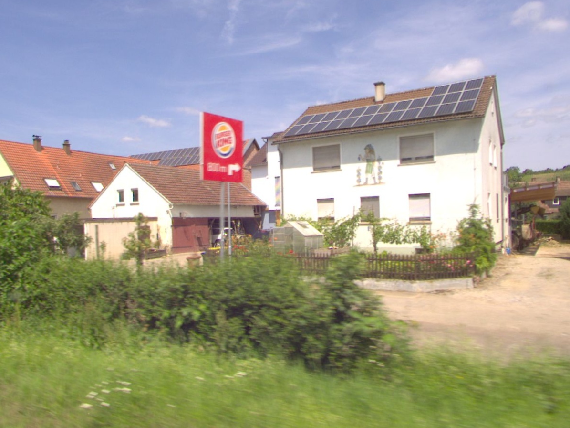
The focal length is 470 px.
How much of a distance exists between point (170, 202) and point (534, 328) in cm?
2513

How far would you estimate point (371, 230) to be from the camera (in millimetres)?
23628

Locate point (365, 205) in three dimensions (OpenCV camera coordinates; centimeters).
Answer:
(420, -42, 2503)

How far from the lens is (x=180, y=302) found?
21.5ft

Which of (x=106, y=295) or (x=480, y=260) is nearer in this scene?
(x=106, y=295)

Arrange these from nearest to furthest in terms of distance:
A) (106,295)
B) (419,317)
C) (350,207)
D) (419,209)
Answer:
(106,295)
(419,317)
(419,209)
(350,207)

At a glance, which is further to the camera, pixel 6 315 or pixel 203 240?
pixel 203 240

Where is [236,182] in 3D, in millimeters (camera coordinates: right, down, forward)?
(-812, -513, 7810)

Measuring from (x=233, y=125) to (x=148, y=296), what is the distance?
2.97 metres

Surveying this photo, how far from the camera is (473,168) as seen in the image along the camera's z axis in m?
22.4

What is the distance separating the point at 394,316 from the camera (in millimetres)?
11578

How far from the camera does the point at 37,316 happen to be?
306 inches

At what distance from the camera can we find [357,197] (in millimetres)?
25164

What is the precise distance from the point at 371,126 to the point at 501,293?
38.6 feet

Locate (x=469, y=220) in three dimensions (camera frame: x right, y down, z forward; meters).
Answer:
(6.93, 0.25, 18.28)

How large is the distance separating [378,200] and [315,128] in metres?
5.51

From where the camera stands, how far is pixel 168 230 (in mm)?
31622

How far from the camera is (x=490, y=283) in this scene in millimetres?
17093

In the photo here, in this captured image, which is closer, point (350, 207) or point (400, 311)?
point (400, 311)

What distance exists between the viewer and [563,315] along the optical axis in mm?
11826

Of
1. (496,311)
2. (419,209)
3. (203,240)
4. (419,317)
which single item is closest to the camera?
(419,317)

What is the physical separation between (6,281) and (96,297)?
201cm

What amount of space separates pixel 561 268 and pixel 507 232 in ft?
37.8
